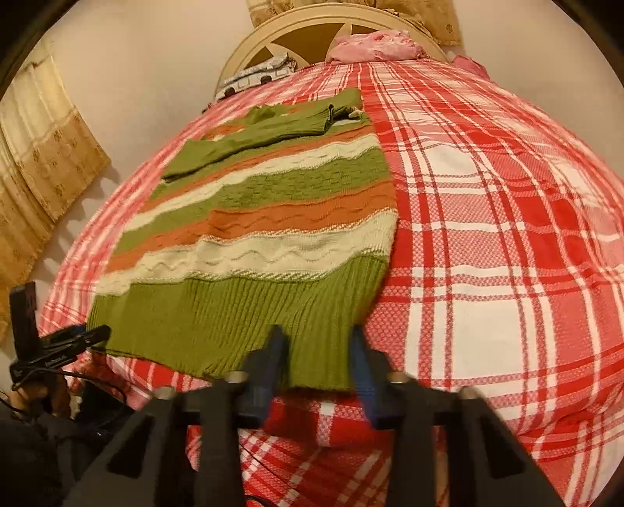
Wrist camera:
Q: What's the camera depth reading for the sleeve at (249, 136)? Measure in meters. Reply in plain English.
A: Looking through the camera, the sleeve at (249, 136) is about 0.341 metres away.
